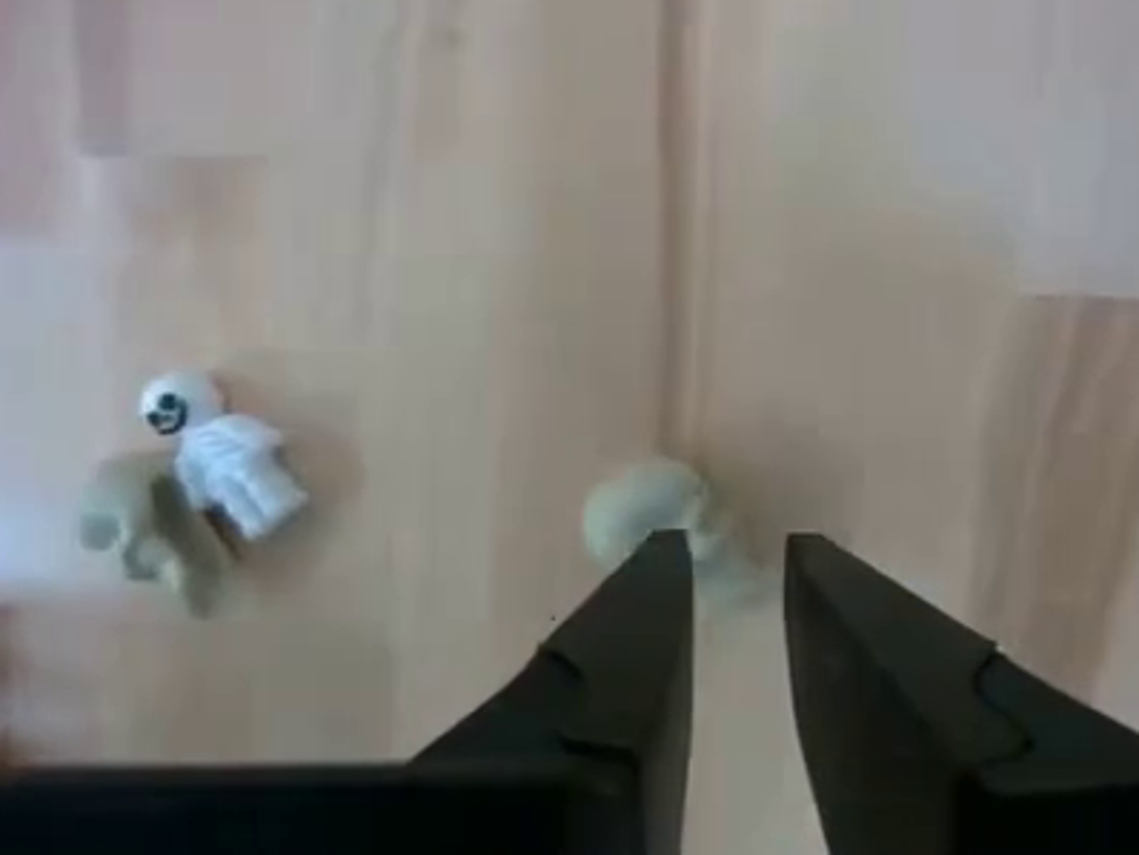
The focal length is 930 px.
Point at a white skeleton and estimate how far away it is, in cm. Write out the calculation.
Position in the image: (230, 473)
Edge pixels: (183, 371), (268, 530)
Apparent size = √((268 - 183)² + (530 - 371)²) = 180 px
Real size ≈ 3.5 cm
Distance = focal length · real size / apparent size = 930 · 3.5 / 180 = 18.1 cm
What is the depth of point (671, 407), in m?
0.17
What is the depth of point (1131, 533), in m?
0.15
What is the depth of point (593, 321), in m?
0.17
